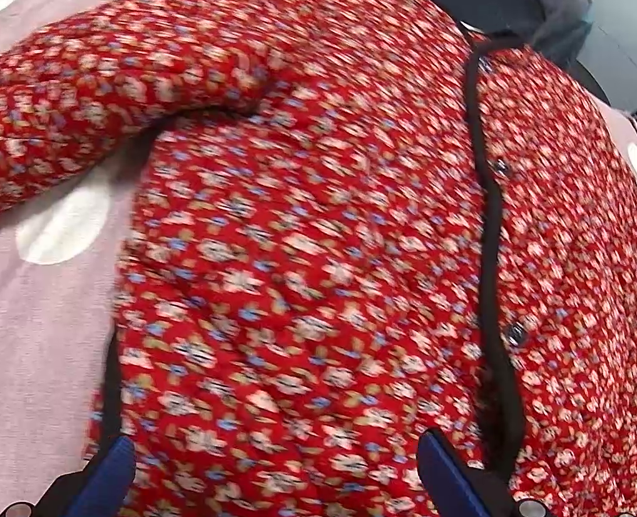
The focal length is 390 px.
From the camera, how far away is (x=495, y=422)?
19.2cm

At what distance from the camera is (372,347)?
0.560ft

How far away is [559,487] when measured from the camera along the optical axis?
16.6 cm

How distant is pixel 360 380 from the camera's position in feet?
0.537

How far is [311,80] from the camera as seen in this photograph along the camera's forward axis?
0.210m

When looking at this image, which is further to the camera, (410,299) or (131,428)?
(410,299)

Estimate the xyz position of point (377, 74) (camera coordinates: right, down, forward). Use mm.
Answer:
(43, -129, 245)

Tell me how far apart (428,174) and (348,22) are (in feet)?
0.472

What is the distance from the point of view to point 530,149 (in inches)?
11.25

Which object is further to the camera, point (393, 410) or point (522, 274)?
point (522, 274)

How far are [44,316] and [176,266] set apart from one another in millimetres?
88

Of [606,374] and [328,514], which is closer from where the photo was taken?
[328,514]

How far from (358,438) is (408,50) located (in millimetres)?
287

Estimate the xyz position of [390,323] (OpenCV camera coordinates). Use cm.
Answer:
(3.5, 3.1, 18.4)

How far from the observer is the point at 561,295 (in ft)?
0.760

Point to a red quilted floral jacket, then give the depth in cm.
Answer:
(315, 292), 16.6 cm

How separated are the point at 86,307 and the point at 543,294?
0.282 m

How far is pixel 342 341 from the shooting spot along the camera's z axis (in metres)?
0.164
